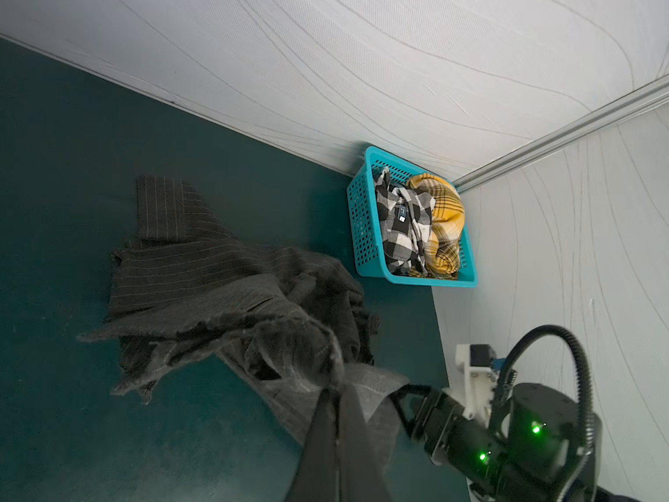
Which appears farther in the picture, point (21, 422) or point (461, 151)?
point (461, 151)

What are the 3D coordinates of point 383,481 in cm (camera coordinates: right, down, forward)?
(1.0, 4.5, 6.4)

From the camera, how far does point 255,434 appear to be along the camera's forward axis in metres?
0.409

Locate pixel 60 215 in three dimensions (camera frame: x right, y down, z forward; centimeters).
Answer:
(-31.5, -3.9, 34.2)

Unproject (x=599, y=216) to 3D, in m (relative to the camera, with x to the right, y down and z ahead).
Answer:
(0.511, -0.062, 0.568)

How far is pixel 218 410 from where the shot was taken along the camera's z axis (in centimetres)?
38.9

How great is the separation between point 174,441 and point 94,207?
0.278 meters

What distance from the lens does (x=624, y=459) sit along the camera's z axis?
50.7 centimetres

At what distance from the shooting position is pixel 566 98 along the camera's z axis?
51.5cm

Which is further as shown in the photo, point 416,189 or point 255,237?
point 416,189

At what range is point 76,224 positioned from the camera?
349 millimetres

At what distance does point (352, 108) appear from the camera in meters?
0.510

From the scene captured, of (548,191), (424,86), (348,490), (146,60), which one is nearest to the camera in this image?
(348,490)

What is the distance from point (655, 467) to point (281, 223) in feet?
2.316

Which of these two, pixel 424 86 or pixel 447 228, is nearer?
pixel 424 86

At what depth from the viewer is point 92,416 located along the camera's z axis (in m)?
0.315

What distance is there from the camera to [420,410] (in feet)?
1.270

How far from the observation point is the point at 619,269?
0.537 metres

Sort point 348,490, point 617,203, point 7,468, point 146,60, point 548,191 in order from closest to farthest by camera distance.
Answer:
point 348,490, point 7,468, point 146,60, point 617,203, point 548,191

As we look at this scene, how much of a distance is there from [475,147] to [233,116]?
49.8cm

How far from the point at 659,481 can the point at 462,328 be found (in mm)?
358

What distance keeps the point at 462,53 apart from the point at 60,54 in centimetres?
54.9

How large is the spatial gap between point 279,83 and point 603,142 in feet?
2.064
